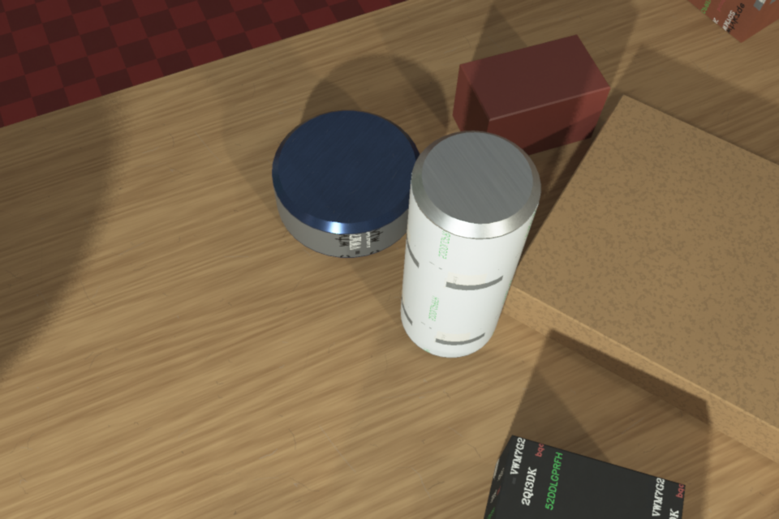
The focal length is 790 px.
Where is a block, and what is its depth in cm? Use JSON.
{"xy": [533, 95], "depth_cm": 45.3}
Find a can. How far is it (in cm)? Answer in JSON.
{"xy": [345, 182], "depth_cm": 43.7}
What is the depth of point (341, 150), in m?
0.447
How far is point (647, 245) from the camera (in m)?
0.425
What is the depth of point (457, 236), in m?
0.313
